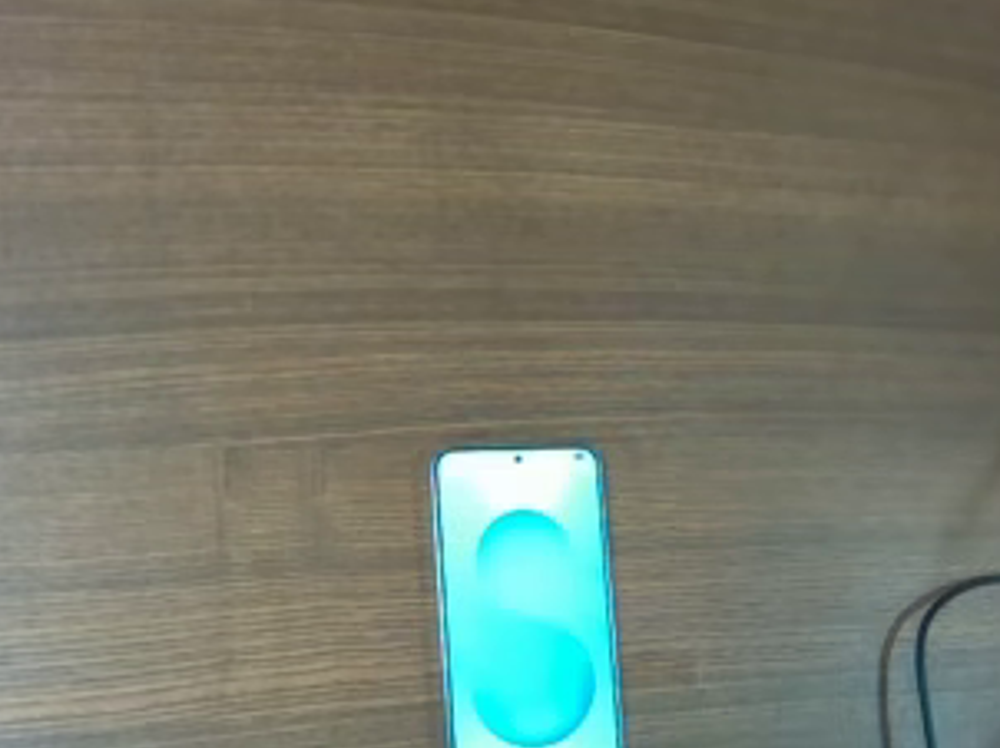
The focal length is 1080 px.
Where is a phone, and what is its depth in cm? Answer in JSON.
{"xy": [538, 736], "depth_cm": 42.7}
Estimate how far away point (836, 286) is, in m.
0.504
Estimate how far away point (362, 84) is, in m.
0.446
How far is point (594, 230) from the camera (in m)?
0.470
